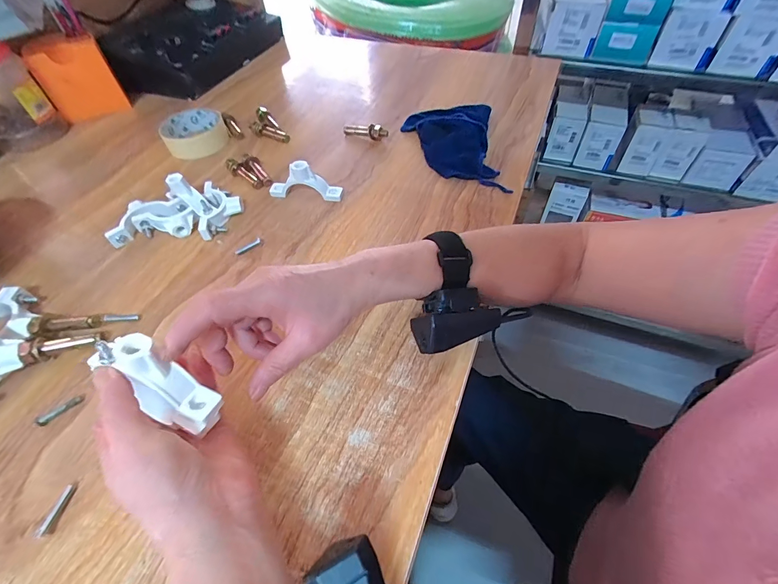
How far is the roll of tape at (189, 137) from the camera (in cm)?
52.8
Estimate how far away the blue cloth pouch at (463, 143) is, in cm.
47.8
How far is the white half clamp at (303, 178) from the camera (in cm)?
42.9
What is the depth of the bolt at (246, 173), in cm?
46.6
